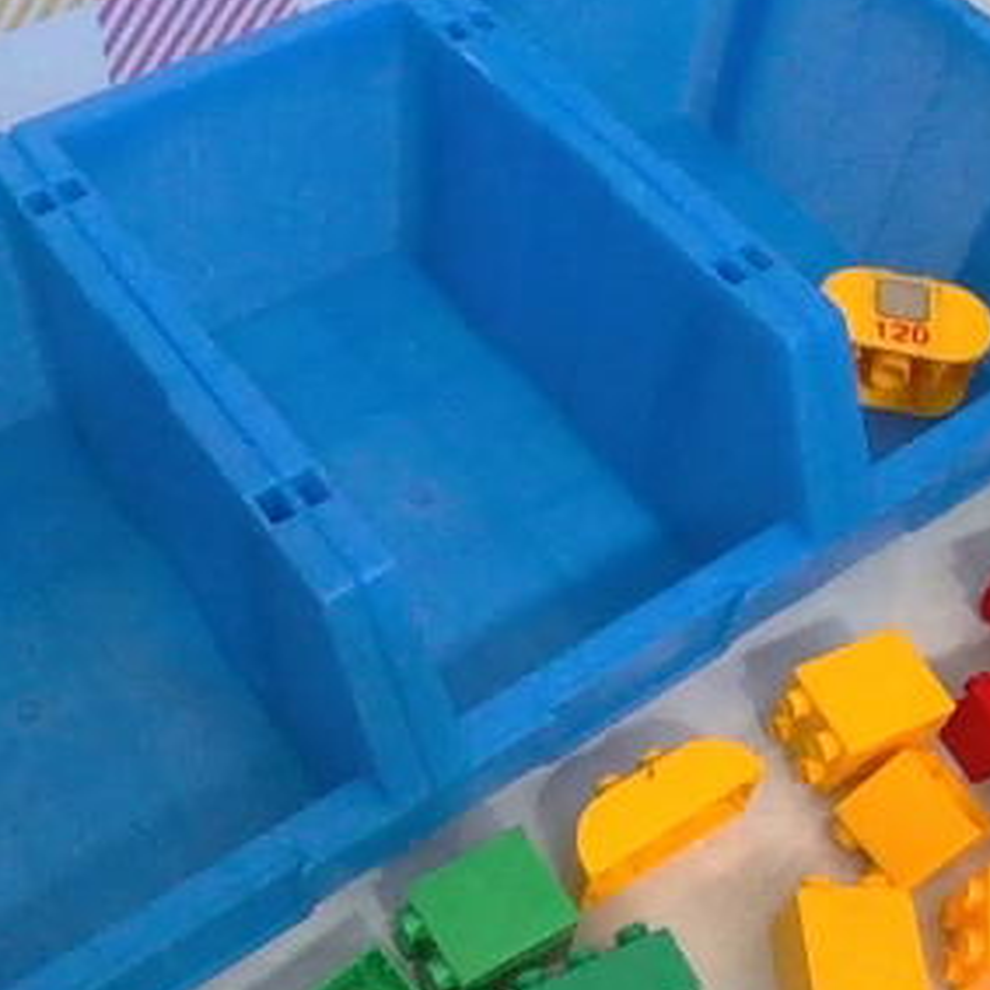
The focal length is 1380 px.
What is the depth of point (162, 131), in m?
0.447
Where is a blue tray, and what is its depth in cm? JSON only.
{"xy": [117, 515], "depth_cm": 47.9}
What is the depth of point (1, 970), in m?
0.393
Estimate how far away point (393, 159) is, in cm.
51.3
